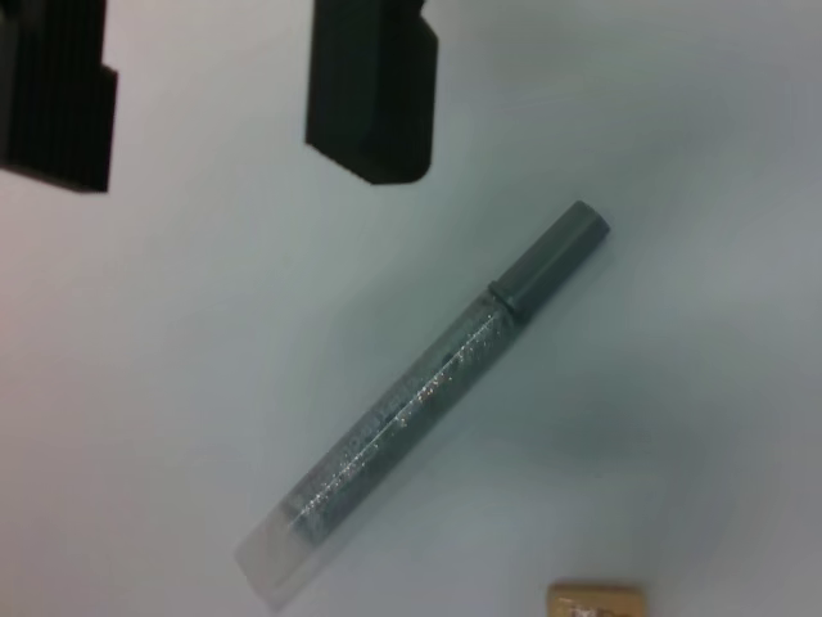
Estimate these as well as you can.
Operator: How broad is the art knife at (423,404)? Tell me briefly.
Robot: roughly 1.4 centimeters
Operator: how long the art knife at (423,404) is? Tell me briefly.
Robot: That's around 13.3 centimeters.
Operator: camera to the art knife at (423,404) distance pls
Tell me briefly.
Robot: Around 19.8 centimeters.
